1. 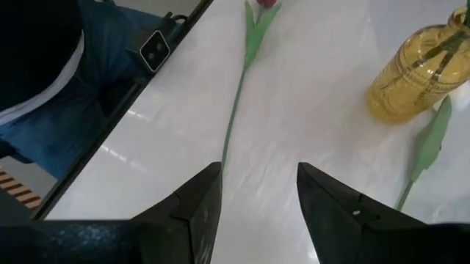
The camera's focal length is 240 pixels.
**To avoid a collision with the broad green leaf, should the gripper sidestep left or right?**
left

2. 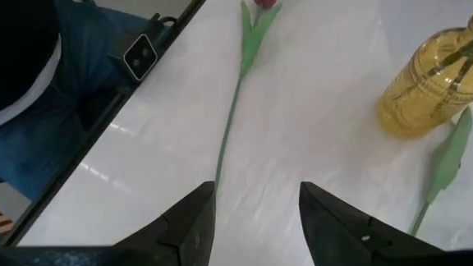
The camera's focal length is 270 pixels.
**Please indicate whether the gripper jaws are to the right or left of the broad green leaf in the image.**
left

